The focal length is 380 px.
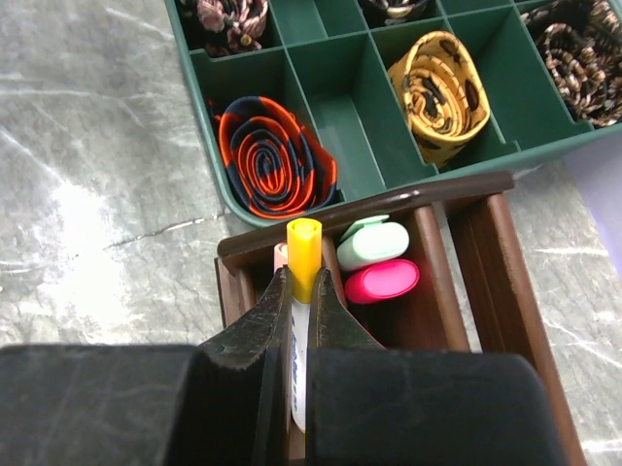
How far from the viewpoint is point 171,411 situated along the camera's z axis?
0.103ft

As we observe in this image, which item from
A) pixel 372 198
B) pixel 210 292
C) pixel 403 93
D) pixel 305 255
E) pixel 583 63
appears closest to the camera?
pixel 305 255

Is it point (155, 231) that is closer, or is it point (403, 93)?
point (403, 93)

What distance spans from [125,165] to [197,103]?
10.6 cm

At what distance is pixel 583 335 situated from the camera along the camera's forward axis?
0.986ft

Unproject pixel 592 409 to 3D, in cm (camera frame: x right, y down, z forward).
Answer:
(20.8, 13.6, 28.7)

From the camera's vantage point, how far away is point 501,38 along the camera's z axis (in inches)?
11.66

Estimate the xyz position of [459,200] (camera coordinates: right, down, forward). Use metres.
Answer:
(0.061, -0.013, 0.164)

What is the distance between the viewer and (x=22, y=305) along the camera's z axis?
249 millimetres

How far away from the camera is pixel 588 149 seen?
31.4 cm

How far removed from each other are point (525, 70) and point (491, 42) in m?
0.042

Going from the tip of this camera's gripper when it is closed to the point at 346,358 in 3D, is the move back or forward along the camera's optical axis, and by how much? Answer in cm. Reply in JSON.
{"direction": "back", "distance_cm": 11.6}

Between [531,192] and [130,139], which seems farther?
[531,192]

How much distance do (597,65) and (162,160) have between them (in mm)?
336

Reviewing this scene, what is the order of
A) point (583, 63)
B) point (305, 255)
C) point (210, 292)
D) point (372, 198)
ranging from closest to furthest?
point (305, 255), point (372, 198), point (210, 292), point (583, 63)

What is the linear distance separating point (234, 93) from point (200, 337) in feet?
0.559

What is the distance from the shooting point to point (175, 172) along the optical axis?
285 mm

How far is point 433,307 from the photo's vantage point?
15.7 centimetres

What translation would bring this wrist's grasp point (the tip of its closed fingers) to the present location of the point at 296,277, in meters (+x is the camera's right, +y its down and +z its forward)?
(-0.002, -0.002, -0.012)

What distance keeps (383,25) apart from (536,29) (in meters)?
0.127

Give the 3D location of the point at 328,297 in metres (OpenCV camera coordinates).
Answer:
(0.003, 0.019, 0.112)

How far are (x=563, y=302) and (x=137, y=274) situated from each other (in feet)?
1.070

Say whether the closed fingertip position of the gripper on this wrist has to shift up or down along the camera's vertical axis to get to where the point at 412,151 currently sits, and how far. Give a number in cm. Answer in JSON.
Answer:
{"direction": "up", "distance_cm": 6.9}

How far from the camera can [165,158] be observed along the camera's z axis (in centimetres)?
28.6

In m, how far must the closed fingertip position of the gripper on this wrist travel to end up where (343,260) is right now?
0.029

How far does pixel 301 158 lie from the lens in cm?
24.4

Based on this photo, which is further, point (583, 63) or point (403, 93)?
point (583, 63)
